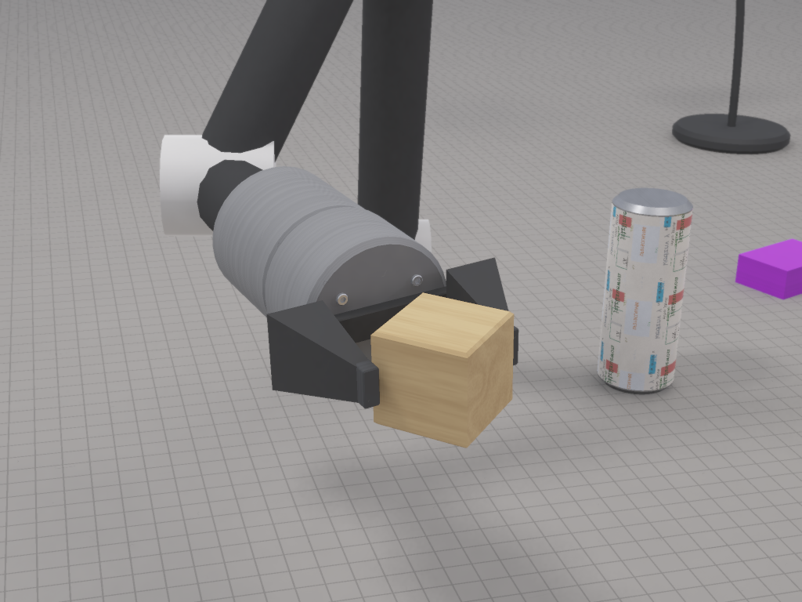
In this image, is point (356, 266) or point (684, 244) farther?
point (684, 244)

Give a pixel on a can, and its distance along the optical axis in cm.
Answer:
[644, 289], 83.7 cm

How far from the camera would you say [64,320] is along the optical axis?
0.968 m

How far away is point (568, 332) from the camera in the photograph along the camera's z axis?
0.968m

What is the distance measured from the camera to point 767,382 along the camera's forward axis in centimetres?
89.2

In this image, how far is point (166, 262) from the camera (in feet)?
3.582

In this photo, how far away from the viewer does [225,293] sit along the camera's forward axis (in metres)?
1.028

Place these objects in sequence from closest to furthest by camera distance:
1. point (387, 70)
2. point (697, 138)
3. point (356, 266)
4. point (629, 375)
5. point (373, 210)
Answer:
point (356, 266) < point (387, 70) < point (373, 210) < point (629, 375) < point (697, 138)

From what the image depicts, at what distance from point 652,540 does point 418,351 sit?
30.1 cm

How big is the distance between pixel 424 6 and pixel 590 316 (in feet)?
1.200

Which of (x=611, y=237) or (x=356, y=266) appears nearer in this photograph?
(x=356, y=266)

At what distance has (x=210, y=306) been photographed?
3.283 feet

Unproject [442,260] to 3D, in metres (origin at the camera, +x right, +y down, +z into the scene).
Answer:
(0.036, -0.035, 1.113)

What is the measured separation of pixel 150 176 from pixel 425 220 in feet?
1.878

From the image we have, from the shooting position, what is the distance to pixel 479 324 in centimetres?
46.4

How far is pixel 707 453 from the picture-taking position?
31.21 inches

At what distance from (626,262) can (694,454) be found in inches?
5.28

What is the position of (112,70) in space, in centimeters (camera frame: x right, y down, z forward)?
(-41.9, -33.3, 183.6)
